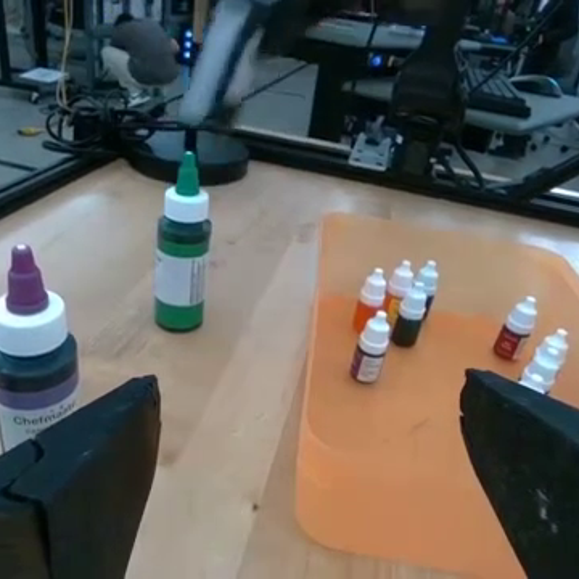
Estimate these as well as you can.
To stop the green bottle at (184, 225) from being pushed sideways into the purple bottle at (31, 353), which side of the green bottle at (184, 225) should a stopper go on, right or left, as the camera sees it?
left
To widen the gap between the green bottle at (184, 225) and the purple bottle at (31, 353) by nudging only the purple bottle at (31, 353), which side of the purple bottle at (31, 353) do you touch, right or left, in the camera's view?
right
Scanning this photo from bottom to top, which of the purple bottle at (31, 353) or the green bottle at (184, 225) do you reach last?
the green bottle
